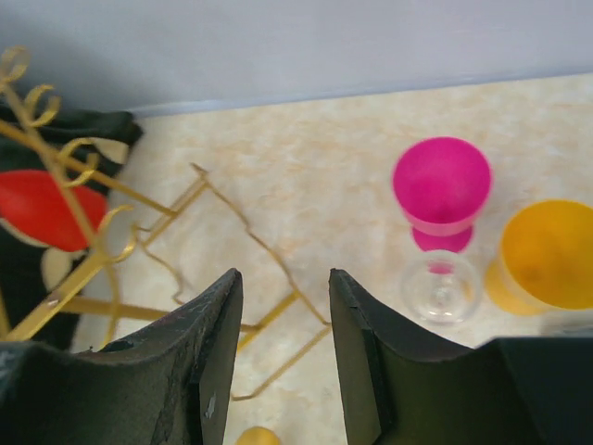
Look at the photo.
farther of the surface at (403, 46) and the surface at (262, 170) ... surface at (262, 170)
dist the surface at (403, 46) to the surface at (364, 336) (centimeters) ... 48.6
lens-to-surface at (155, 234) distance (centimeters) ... 62.5
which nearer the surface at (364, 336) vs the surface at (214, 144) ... surface at (364, 336)
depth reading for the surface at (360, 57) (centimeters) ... 50.3
